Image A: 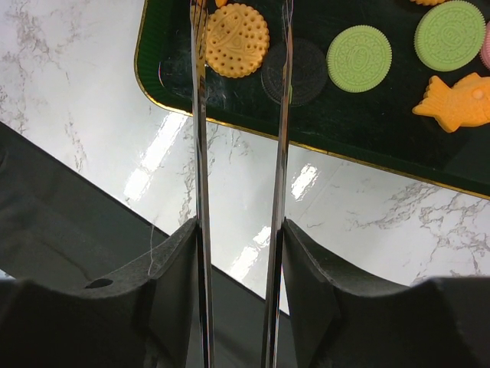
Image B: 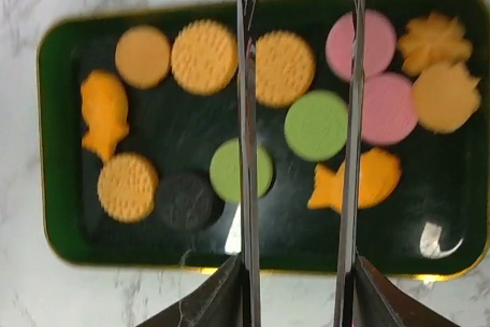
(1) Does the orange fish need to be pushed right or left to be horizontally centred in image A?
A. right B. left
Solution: B.
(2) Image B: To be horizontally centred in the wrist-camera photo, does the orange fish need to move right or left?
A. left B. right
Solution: B.
